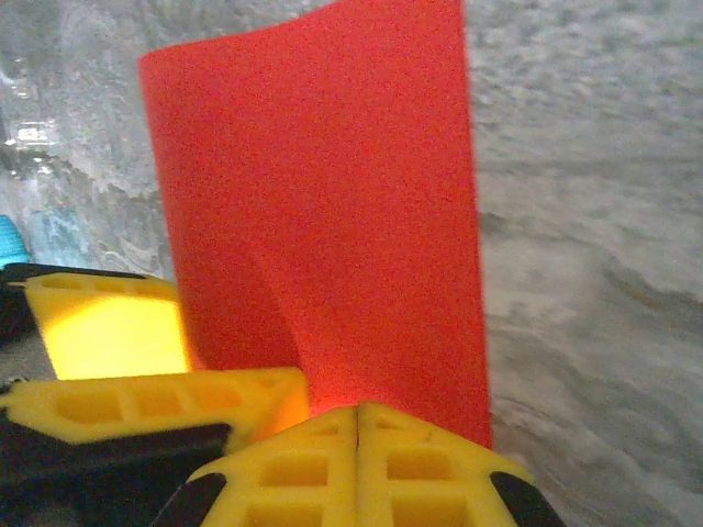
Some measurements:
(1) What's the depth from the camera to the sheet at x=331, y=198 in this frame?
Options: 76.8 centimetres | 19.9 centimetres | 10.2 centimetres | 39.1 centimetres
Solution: 10.2 centimetres
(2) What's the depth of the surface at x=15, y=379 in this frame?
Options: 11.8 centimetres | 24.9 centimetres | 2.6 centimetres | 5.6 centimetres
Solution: 11.8 centimetres
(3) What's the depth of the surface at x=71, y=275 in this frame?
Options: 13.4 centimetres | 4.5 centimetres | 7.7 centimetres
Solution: 13.4 centimetres
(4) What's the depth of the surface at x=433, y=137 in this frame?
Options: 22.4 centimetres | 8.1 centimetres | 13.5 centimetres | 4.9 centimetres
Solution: 8.1 centimetres
